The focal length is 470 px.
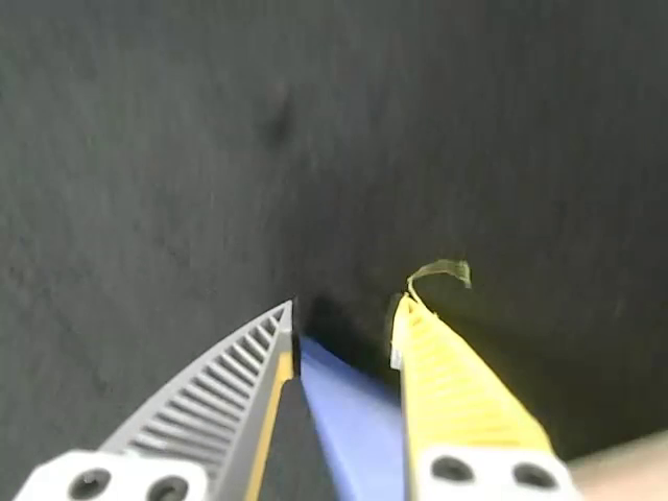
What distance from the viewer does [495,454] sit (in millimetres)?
75

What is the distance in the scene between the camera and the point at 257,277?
12.7 centimetres

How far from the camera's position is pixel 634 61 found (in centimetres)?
10.7

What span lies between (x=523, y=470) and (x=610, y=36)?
0.310ft

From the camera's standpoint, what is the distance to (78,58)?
12.1cm

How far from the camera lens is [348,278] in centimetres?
12.5

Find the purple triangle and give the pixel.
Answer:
(351, 428)

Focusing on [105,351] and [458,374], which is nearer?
[458,374]

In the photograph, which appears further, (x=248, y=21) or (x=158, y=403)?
(x=248, y=21)

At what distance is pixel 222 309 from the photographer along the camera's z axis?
0.427 ft

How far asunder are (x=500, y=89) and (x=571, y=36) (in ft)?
0.061

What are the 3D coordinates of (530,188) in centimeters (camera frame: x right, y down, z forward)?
(5.0, -1.4, 11.5)

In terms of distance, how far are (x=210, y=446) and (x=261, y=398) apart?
17mm

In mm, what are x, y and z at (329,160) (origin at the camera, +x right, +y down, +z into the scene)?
(2, -21, 119)

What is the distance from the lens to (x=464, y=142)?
0.376 feet

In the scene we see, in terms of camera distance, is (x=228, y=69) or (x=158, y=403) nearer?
(x=158, y=403)

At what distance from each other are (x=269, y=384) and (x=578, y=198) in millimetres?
84

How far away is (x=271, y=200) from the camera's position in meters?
0.123
